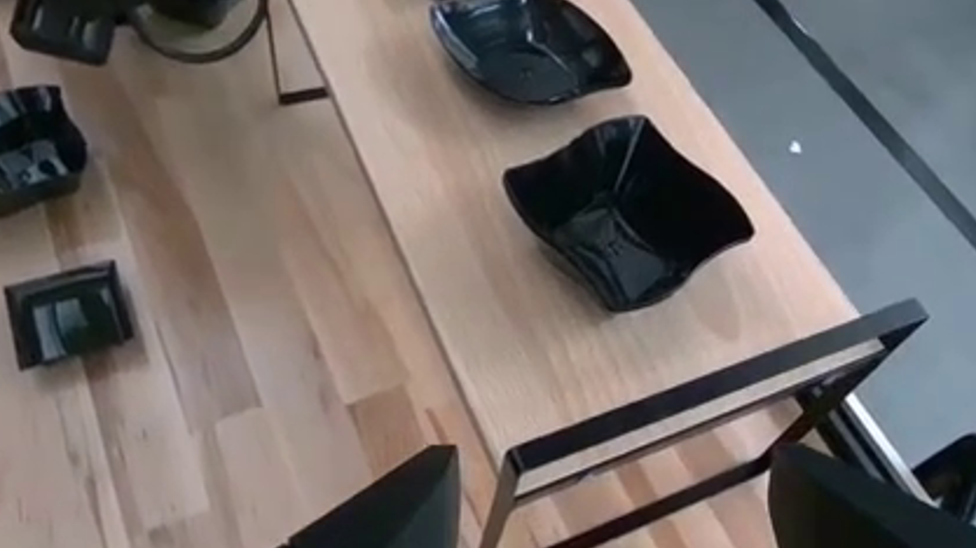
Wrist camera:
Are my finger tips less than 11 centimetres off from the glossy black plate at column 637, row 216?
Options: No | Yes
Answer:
No
